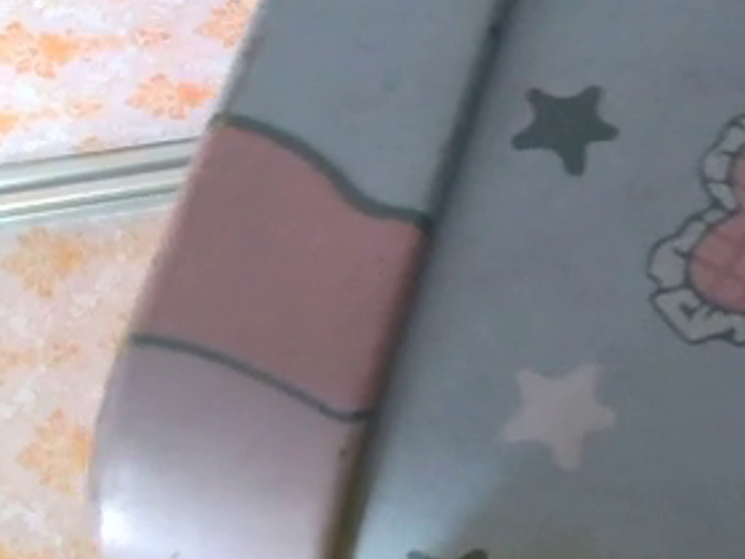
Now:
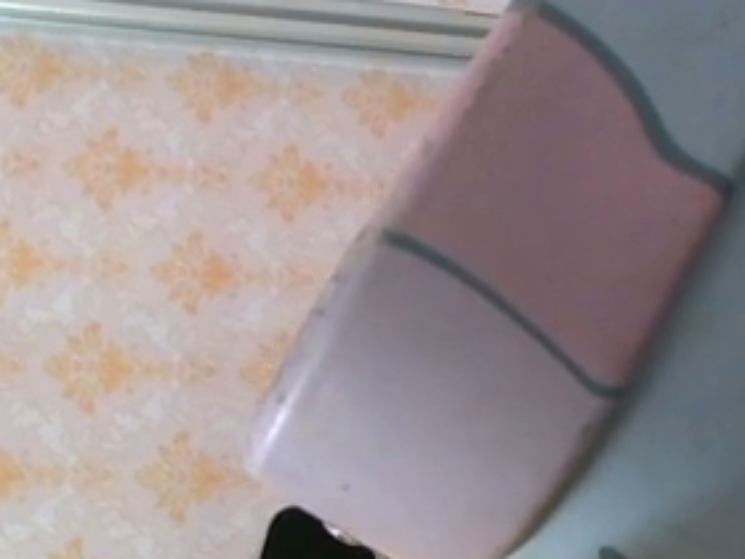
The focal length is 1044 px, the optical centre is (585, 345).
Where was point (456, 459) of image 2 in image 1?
moved
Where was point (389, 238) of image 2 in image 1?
moved
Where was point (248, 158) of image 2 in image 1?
hidden
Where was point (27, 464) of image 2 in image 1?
out of view
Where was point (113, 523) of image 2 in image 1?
out of view
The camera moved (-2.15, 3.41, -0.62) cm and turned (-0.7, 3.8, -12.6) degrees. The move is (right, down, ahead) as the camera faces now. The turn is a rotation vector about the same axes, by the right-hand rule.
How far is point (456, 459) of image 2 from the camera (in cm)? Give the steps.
Same point in image 1: it moved, so can't triangulate
Depth ≈ 6.8 cm
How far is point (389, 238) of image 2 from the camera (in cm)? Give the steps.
Same point in image 1: it moved, so can't triangulate
Depth ≈ 6.5 cm
